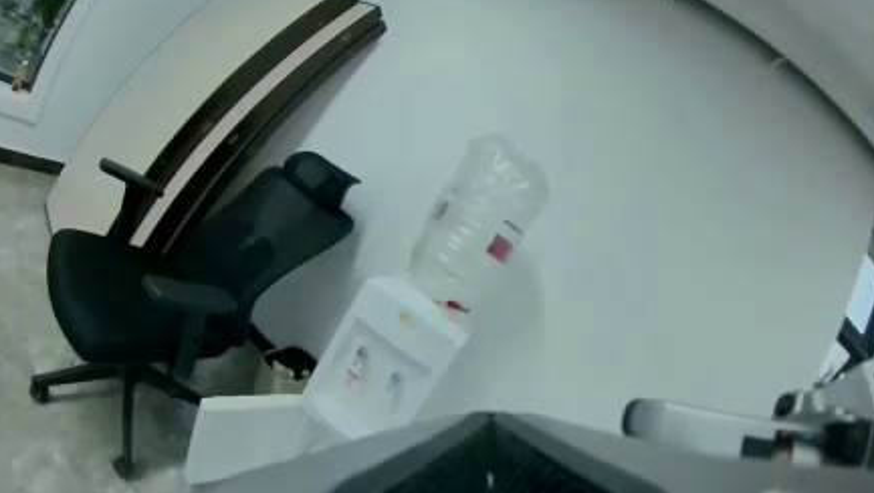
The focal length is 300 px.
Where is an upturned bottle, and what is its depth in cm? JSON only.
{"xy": [481, 217], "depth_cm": 74.8}
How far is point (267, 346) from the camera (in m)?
1.242
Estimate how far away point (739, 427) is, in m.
0.114
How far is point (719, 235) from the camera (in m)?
1.038
